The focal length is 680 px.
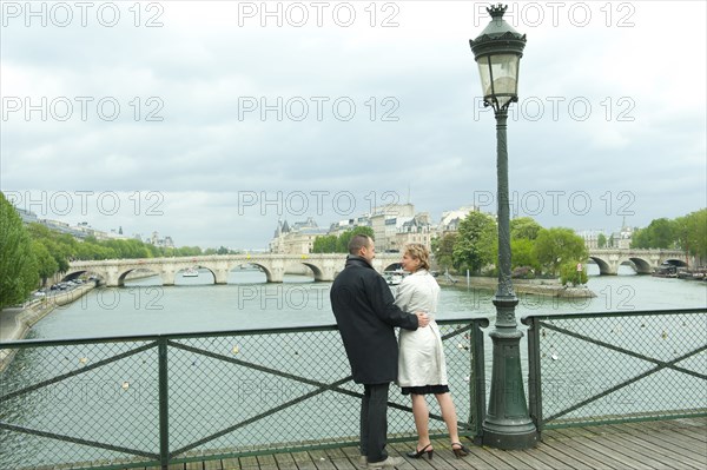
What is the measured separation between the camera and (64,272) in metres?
72.2

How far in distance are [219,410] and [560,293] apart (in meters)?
40.7

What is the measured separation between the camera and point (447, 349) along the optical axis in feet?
64.1

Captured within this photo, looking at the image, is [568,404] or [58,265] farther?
[58,265]

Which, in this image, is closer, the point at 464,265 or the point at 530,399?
the point at 530,399

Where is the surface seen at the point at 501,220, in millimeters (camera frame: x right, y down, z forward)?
(1289, -123, 5895)

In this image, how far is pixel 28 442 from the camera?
14.5 meters

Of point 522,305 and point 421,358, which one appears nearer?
point 421,358

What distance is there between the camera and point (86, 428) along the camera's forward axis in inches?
612

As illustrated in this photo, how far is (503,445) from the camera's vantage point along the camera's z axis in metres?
5.62

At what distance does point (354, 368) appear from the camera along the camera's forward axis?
5078 millimetres

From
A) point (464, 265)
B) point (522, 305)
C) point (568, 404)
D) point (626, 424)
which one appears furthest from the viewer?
point (464, 265)

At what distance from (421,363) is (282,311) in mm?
37100

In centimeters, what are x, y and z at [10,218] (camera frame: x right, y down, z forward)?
(-1793, -86, 3528)

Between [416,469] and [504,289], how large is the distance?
5.62ft

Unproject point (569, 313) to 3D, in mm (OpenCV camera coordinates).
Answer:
(1915, 699, 5988)

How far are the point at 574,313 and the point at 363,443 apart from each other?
2.18m

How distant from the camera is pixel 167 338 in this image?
5.33 m

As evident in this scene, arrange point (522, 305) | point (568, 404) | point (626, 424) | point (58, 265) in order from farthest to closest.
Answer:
point (58, 265) → point (522, 305) → point (568, 404) → point (626, 424)

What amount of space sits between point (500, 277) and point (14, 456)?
12.2 metres

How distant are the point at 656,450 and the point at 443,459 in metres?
1.77

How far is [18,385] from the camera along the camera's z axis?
59.3ft

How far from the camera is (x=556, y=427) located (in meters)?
5.93
